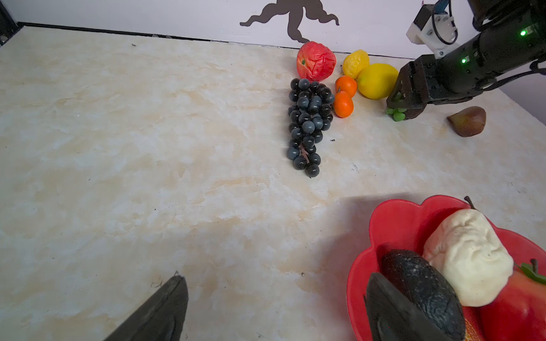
Q1. dist the spot at pixel <122, 7> to the spot at pixel <54, 328> in cm? Roughly is fine. Tell me briefly.
A1. Roughly 52 centimeters in a straight line.

Q2. how far away is the spot at pixel <345, 119> from the camera in this shot
I need it in cm. Roughly is fine. Answer in a sentence.
A2. The depth is 39 centimeters.

Q3. Of the spot at pixel <486, 198> and the spot at pixel <322, 279>, which lies nearer to the camera? Answer in a sentence.
A3. The spot at pixel <322, 279> is in front.

Q4. How far is it from the spot at pixel <168, 81> over to the spot at pixel <486, 198> in cm? Roughly is fine. Tell me briefly.
A4. Around 55 centimeters.

Q5. Who's farther from the camera here, the spot at pixel <54, 328> or the spot at pixel <353, 34>? Answer in a sentence.
A5. The spot at pixel <353, 34> is further away.

Q6. Depth check: which is nearer the camera, the spot at pixel <168, 81> or the spot at pixel <122, 7>? Tell me briefly.
A6. Should be the spot at pixel <168, 81>.

